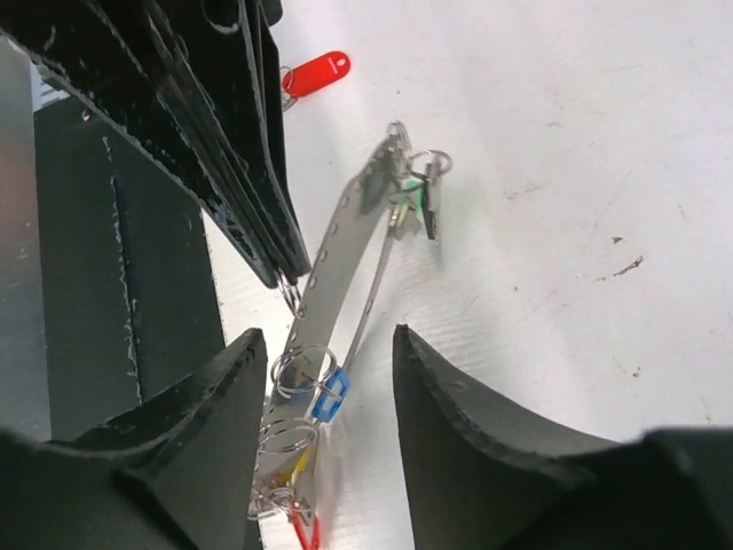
| depth at the point at x=692, y=389 (cm) | 25.1 |
| the point at x=521, y=330 distance from lens (cm) | 27.1 |
| real distance the point at x=692, y=389 to the point at x=68, y=423 (cm) | 35.7 |
| estimated depth of the point at x=631, y=61 (cm) | 30.2 |
